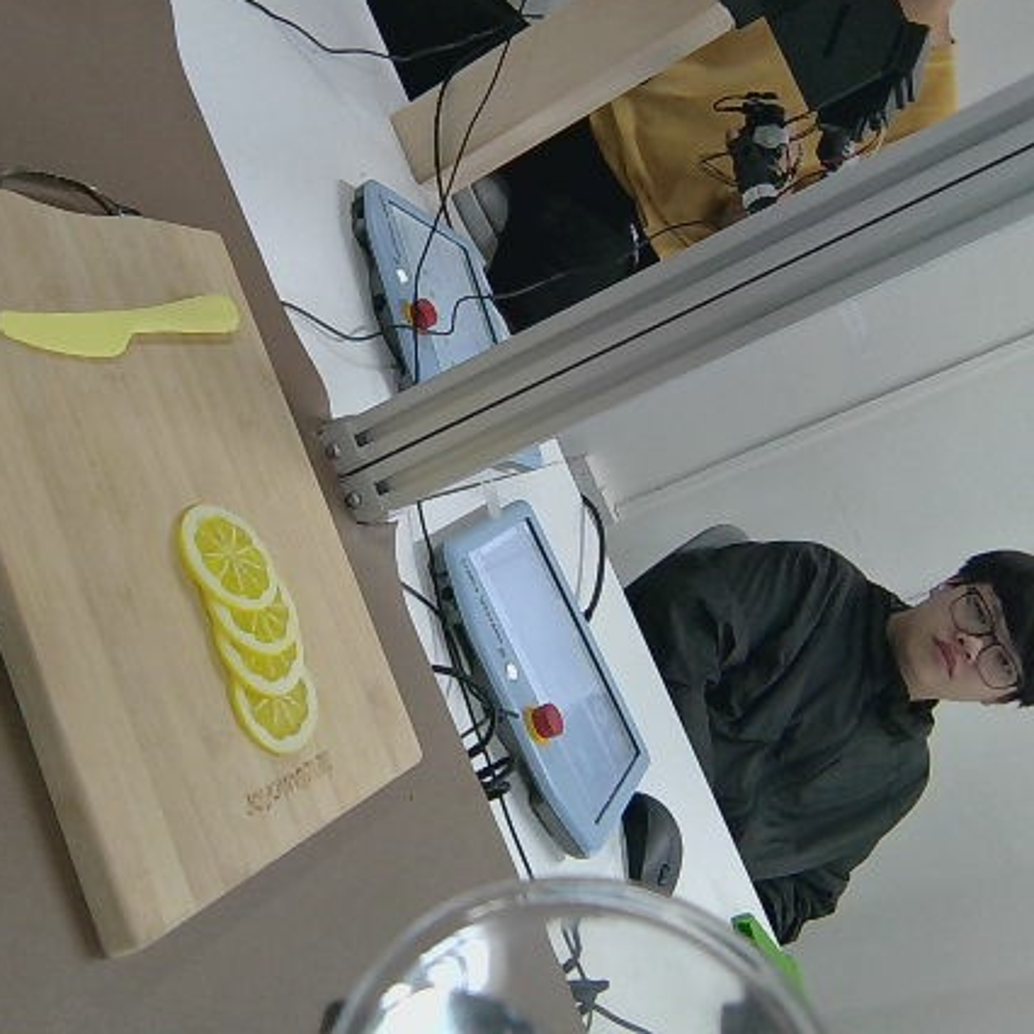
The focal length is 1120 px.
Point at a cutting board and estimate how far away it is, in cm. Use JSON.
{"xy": [74, 462], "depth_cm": 48.8}
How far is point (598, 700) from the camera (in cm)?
109.6
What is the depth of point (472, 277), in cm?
126.7
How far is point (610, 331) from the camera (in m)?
0.614
